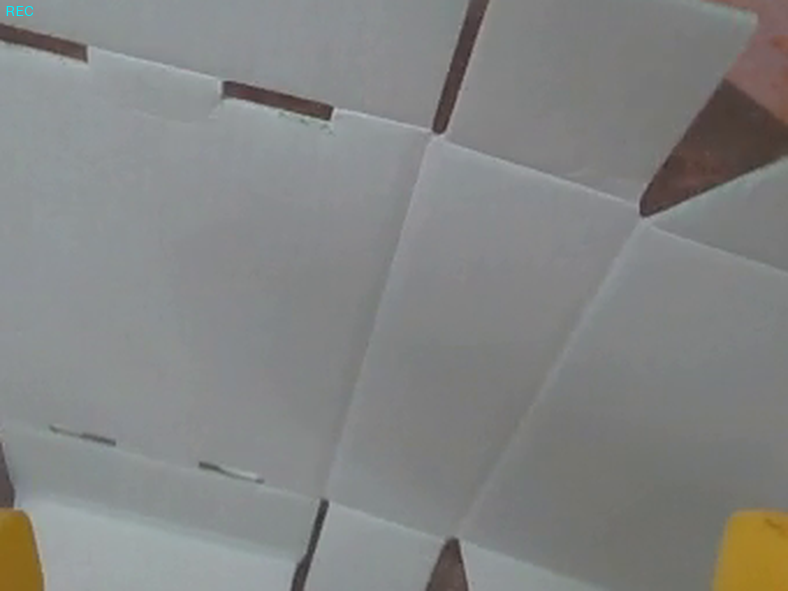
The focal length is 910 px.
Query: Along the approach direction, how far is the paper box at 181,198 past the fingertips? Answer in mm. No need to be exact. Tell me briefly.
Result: 97 millimeters more.
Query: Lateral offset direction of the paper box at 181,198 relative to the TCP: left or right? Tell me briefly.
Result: Left, I think.
